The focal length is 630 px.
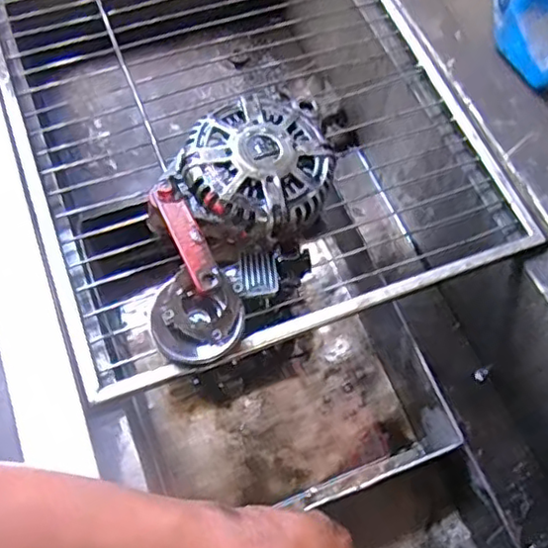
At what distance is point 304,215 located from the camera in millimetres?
539

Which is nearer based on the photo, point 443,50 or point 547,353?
point 547,353

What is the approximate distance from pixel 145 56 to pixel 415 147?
29.6 cm

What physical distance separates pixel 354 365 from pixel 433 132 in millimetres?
267

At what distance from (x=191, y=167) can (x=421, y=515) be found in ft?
1.331

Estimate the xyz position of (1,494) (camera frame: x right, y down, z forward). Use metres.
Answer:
(-0.154, 0.124, 0.360)

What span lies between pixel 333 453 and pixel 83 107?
1.430 ft

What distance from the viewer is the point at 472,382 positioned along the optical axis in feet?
2.394

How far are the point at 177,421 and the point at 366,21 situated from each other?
0.490 m

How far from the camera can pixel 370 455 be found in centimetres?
67.1

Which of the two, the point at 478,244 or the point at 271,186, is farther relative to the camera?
the point at 478,244

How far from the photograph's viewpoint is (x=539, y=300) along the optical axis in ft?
1.953

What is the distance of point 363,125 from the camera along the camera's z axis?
639mm

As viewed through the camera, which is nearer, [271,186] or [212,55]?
[271,186]

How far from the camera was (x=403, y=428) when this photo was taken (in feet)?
2.245

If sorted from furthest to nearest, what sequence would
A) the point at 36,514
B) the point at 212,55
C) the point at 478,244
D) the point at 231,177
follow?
the point at 212,55, the point at 478,244, the point at 231,177, the point at 36,514

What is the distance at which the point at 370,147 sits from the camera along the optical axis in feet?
2.064

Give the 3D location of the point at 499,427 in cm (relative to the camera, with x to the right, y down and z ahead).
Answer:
(24.6, 16.8, 70.2)

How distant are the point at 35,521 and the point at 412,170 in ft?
1.480

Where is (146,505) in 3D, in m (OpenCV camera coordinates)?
(-0.080, 0.146, 0.406)

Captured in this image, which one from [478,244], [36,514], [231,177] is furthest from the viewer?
[478,244]

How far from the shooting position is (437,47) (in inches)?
26.13

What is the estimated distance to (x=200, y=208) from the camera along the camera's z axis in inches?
21.05
